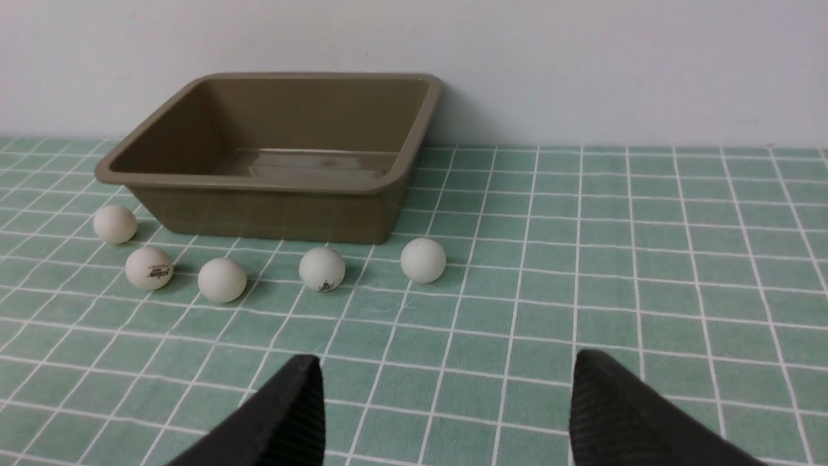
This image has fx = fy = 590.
[INFO] the ball span across (centimetres): 4.0
[INFO] the ball camera range (centimetres): 50.0
[INFO] the box observed depth (centimetres): 51.1
